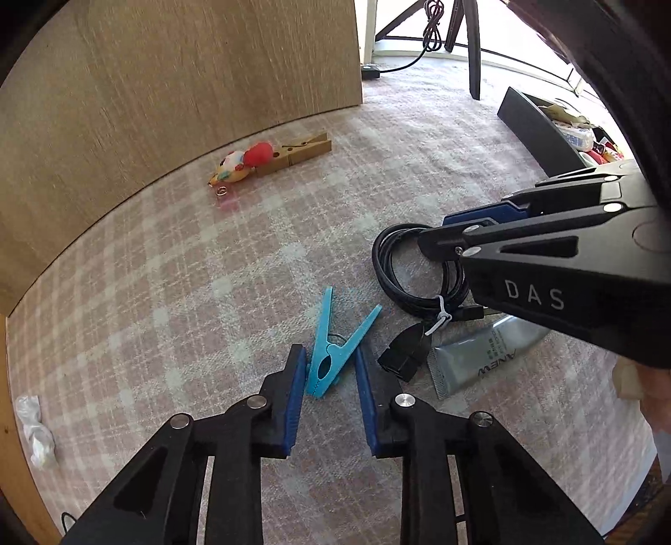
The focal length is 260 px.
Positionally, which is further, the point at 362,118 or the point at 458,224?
the point at 362,118

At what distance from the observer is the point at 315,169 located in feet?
0.551

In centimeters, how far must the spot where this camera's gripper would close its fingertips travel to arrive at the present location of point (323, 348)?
1.4

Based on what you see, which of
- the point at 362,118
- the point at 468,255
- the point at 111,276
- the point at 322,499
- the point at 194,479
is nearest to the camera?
the point at 194,479

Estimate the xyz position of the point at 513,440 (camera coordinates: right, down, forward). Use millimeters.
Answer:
(53, 45, 50)

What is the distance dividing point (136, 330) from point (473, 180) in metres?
0.262

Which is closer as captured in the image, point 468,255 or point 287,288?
point 468,255

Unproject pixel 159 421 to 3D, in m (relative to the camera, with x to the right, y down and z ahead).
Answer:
(-0.100, 0.079, 0.110)

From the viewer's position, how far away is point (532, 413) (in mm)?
107

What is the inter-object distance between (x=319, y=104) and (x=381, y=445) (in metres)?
0.239

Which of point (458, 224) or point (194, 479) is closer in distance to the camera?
point (194, 479)

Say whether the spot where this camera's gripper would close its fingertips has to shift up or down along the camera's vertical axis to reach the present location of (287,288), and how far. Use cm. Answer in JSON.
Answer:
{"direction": "up", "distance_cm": 3.3}

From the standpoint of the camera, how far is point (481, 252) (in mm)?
71

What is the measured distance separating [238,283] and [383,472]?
129 mm

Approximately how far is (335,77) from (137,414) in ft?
0.953

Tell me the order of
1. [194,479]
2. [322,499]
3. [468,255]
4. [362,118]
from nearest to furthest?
[194,479], [468,255], [322,499], [362,118]

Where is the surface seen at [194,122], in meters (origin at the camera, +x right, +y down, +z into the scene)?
(-0.106, -0.127, 0.150)

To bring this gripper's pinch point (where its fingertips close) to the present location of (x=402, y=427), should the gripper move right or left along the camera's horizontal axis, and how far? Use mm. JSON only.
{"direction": "right", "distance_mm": 22}

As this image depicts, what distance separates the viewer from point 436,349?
4.77 inches

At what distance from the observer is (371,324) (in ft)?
0.419

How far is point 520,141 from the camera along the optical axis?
0.635 ft

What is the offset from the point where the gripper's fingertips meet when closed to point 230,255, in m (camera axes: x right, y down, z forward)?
(-0.060, -0.053, 0.015)

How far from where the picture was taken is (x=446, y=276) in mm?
134

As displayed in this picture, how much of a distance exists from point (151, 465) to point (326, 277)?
4.69 inches

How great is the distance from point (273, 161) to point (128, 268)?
0.427 ft

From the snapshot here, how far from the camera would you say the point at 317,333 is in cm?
12.2

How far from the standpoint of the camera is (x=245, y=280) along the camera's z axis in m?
0.140
